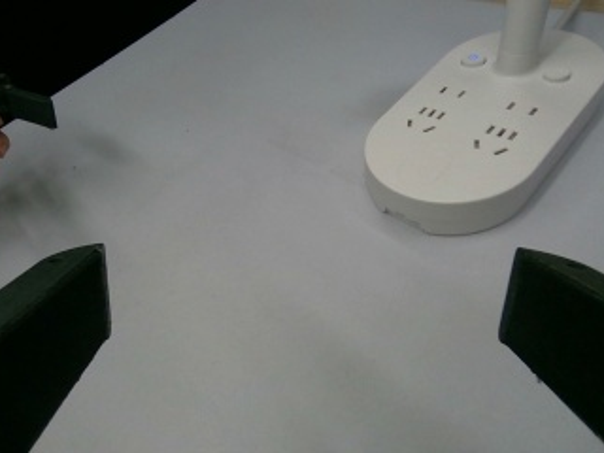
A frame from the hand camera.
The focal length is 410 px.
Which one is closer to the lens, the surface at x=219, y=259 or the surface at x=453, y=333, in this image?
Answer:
The surface at x=453, y=333
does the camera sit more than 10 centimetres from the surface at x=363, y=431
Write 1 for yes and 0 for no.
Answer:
1
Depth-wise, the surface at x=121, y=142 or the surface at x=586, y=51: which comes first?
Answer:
The surface at x=586, y=51
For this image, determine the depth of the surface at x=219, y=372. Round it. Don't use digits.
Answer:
Twenty-two centimetres
